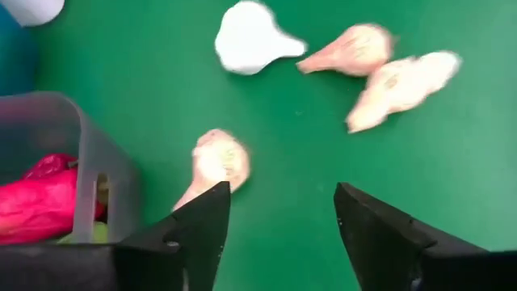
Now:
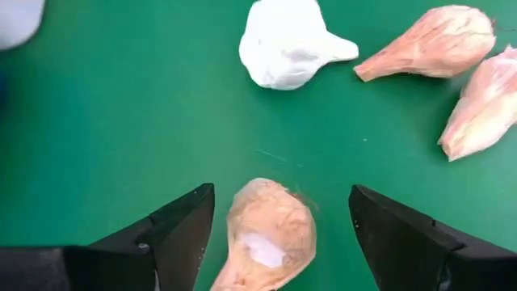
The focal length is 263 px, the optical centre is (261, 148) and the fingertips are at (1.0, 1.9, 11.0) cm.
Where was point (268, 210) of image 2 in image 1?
[216, 146]
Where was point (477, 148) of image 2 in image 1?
[367, 125]
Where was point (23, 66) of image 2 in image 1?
[52, 38]
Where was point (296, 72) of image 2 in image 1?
[252, 64]
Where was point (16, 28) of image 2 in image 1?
[47, 9]
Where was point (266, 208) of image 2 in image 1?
[216, 145]
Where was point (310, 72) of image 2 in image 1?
[263, 63]
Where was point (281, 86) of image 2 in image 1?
[242, 72]
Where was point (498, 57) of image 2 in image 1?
[386, 65]
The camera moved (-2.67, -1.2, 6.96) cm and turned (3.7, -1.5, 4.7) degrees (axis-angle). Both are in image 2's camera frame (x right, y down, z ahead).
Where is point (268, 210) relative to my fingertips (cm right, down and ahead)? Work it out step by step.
Same point in image 1: (216, 146)
Lens distortion: small
With the camera's turn undone = (216, 146) rotated by (-3.7, 1.5, -4.7) degrees = (224, 166)
Shift in x = 224 - 268 = -44 px
Pixels from centre = 224 - 261 = -37 px
Depth = (focal length × move right - pixels from centre × move ahead) / shift = (263 × (-2.67) - (-37) × 6.96) / (-44) = (-702.21 - (-257.52)) / (-44) = -444.69 / (-44) = 10.1 cm
Right of the camera = (x - centre x) × depth / focal length = (268 - 261) × 10.1 / 263 = 0.3 cm
Down from the camera = (y - centre y) × depth / focal length = (210 - 148) × 10.1 / 263 = 2.4 cm
Offset = (right, down, depth) - fingertips = (0.3, 2.4, 10.1) - (1.0, 1.9, 11.0) = (-0.7, 0.5, -0.9) cm
Between the fingers? yes
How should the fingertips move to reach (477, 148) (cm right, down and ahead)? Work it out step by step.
Same point in image 1: (367, 125)
Lens distortion: small
With the camera's turn undone = (367, 125) rotated by (-3.7, 1.5, -4.7) degrees = (373, 133)
Shift in x = 373 - 477 = -104 px
Pixels from centre = 373 - 261 = 112 px
Depth = (focal length × move right - pixels from centre × move ahead) / shift = (263 × (-2.67) - 112 × 6.96) / (-104) = (-702.21 - 779.52) / (-104) = -1481.73 / (-104) = 14.2 cm
Right of the camera ≈ 11.9 cm
Down from the camera ≈ 0.0 cm
Offset = (right, down, depth) - fingertips = (11.9, 0.0, 14.2) - (1.0, 1.9, 11.0) = (10.9, -1.9, 3.2) cm
Between the fingers? no
